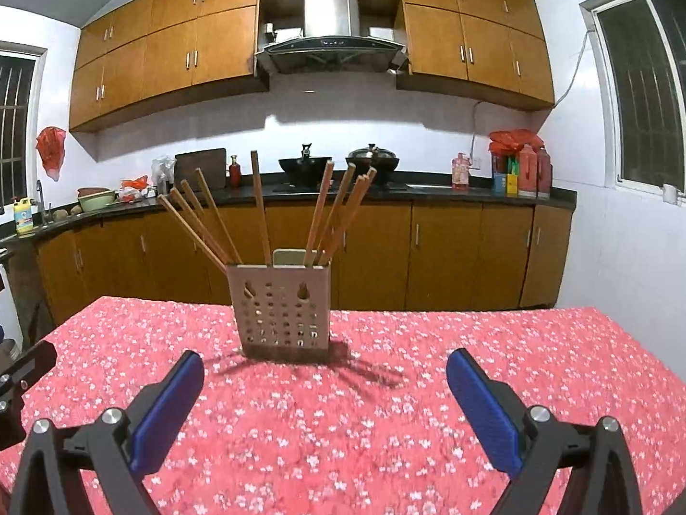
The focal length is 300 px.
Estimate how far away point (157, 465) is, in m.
0.061
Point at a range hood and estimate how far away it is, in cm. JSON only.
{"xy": [331, 43], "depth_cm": 128.3}
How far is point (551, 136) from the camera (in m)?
1.503
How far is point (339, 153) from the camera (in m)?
1.900
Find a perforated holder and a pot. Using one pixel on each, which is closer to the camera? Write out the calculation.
Perforated holder: at (280, 303), depth ≈ 37.0 cm
Pot: at (304, 171), depth ≈ 158.8 cm
Depths: 37.0 < 158.8
Answer: perforated holder
